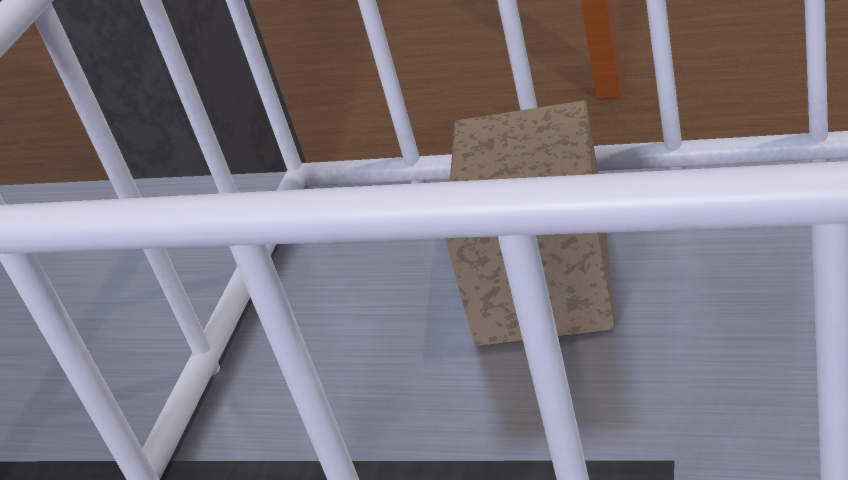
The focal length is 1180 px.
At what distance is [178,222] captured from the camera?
0.202 meters

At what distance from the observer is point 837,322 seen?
18.5 cm

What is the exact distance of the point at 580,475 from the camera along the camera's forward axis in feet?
0.735

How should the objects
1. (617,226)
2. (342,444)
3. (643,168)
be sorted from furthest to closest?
(643,168), (342,444), (617,226)

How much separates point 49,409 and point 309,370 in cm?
20.4

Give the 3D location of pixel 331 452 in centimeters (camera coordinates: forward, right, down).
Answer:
(23.6, -1.9, 4.3)

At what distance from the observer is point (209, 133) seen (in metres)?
0.391

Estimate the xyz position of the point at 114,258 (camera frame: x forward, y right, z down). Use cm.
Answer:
(45.9, -12.1, 0.7)

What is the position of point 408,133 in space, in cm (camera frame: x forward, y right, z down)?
(43.6, -0.6, -3.9)

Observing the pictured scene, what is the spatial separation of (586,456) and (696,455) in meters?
0.030

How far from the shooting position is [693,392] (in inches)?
13.26

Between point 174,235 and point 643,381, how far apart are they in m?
0.182

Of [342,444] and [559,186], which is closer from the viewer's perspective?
[559,186]

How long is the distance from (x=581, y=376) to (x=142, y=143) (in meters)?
1.365

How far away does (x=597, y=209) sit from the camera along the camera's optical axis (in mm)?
180

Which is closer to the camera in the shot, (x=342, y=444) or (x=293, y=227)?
(x=293, y=227)

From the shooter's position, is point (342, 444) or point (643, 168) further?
point (643, 168)

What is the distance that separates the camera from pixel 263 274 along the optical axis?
0.683 ft

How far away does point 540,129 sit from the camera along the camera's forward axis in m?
0.377

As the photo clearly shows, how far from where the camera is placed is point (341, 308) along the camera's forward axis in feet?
1.321

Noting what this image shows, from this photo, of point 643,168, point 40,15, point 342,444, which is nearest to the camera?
point 342,444

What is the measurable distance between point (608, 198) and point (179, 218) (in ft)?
0.242

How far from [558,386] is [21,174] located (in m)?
2.267
